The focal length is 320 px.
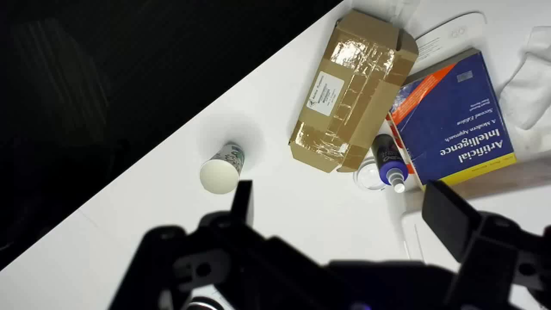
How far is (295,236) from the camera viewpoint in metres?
0.847

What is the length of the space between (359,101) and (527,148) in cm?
36.3

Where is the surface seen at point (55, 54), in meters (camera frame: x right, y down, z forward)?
(-1.099, -0.497, 1.561)

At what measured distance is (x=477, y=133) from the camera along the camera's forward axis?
620 mm

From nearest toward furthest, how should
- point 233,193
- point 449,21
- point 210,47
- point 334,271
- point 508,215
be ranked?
point 334,271, point 449,21, point 508,215, point 233,193, point 210,47

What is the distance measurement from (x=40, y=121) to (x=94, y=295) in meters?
1.154

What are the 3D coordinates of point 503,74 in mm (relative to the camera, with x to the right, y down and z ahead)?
(418, -150, 585)

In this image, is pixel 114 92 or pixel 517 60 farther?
pixel 114 92

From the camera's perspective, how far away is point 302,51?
63.5cm

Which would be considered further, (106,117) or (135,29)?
(106,117)

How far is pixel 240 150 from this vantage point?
0.737 m

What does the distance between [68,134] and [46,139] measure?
0.510 feet

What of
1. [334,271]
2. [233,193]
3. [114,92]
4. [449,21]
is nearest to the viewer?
[334,271]

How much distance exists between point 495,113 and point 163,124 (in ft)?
4.692

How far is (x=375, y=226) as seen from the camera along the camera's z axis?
2.585ft

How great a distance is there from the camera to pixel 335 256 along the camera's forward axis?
33.47 inches

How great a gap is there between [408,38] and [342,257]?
562 millimetres

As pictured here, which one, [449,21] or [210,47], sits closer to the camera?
[449,21]

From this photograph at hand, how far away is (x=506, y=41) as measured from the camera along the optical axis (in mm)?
562

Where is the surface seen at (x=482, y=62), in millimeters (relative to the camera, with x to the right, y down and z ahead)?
(364, -166, 564)

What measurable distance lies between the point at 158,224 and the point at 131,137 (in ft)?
3.135

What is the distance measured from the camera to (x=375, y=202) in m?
0.759

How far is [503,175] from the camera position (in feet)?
2.063
